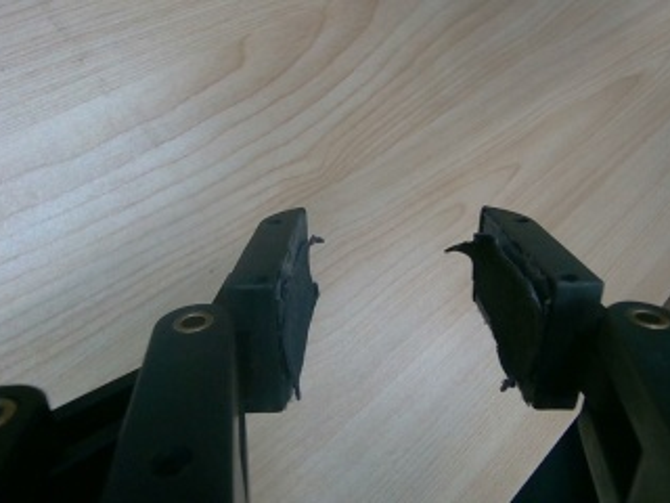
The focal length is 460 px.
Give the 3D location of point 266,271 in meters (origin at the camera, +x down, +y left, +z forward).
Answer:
(0.004, 0.012, 0.084)

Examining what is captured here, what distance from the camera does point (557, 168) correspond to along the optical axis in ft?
0.881

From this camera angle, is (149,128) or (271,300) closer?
(271,300)

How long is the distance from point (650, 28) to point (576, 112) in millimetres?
123

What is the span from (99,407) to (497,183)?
0.230 m

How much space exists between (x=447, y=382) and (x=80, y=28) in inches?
9.05

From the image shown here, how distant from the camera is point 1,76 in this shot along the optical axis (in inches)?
7.46

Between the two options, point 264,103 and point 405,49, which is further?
point 405,49

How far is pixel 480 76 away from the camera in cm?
26.6

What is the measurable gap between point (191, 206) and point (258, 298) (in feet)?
0.435

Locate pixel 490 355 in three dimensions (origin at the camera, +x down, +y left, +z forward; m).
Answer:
(0.053, -0.080, 0.227)

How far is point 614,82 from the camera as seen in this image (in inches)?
11.88

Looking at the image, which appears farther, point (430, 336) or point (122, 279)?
point (430, 336)

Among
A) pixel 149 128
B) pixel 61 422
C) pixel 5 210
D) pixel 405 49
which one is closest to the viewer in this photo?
pixel 61 422

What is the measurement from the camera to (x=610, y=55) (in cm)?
30.7

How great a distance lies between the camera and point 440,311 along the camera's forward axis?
0.224m

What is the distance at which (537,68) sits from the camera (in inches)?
11.08

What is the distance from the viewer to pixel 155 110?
8.06 inches

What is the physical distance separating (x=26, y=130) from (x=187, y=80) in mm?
68

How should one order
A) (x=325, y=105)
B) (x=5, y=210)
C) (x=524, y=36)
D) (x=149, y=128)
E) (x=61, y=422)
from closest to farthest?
(x=61, y=422), (x=5, y=210), (x=149, y=128), (x=325, y=105), (x=524, y=36)

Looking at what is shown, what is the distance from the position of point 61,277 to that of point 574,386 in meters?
0.179

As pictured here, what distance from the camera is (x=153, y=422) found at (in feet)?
0.188

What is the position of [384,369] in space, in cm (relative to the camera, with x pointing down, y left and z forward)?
(5.5, -2.3, 20.9)
